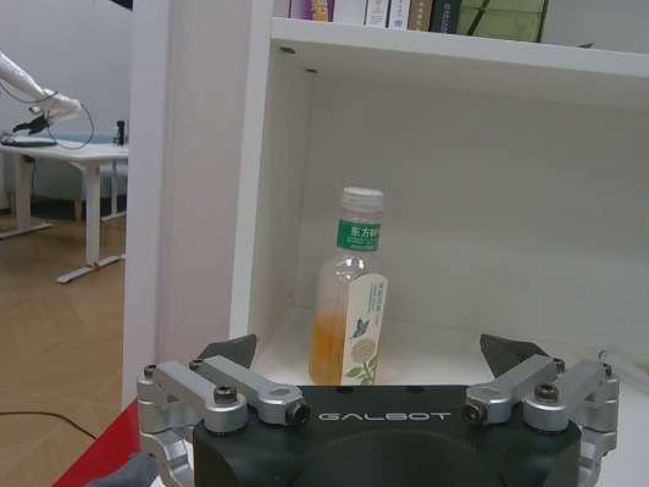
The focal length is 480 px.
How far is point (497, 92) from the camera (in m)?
0.58
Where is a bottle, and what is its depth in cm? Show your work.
Position in the image: (351, 287)
Endpoints: (318, 283), (386, 291)
Size in pixels = √((386 - 318)² + (291 - 283)²) = 68 px
Actual size ≈ 6.7 cm
Distance = focal length · actual size / size in pixels = 480 · 6.7 / 68 = 47.3 cm
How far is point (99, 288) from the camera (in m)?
2.71
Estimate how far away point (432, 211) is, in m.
0.66
